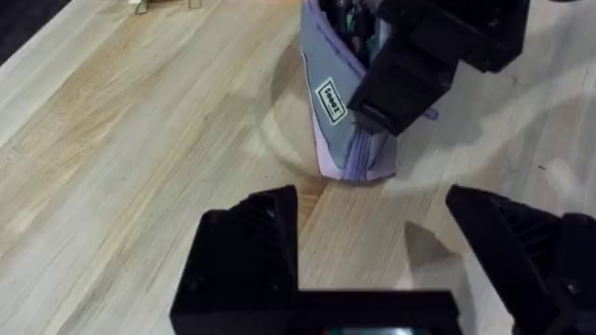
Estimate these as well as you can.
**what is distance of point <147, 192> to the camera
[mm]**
about 327 mm

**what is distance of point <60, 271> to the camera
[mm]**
about 301 mm

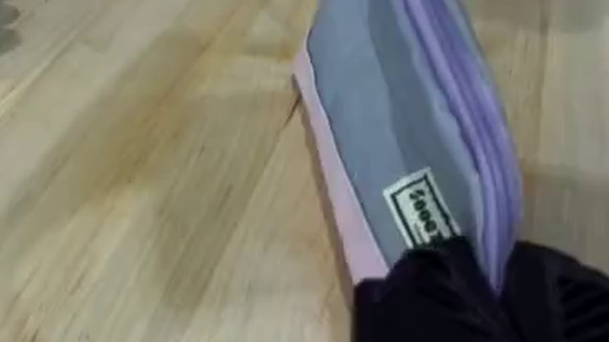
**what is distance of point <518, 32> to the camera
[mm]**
about 402 mm

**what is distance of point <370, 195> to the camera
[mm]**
about 228 mm

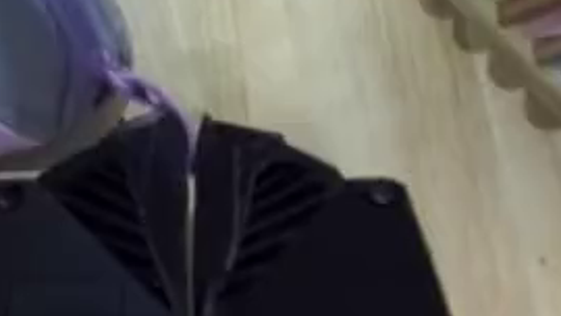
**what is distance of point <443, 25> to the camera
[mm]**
about 376 mm

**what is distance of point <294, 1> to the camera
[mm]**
about 350 mm

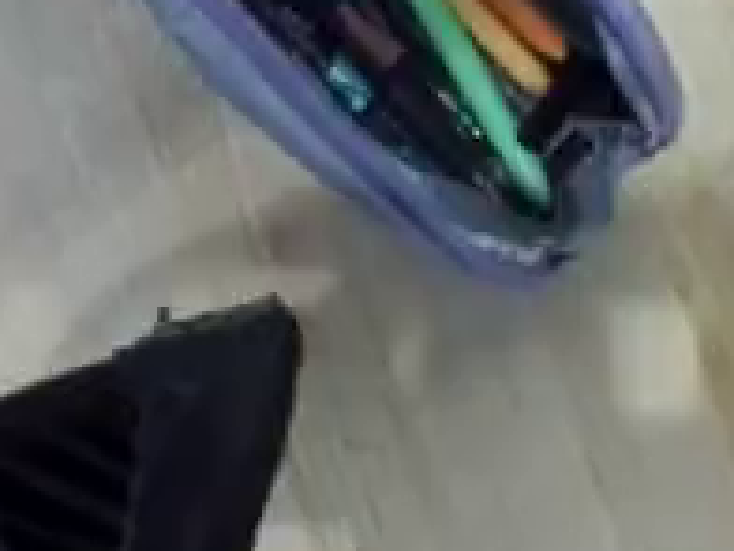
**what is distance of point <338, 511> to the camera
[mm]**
about 444 mm

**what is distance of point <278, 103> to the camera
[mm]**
about 347 mm

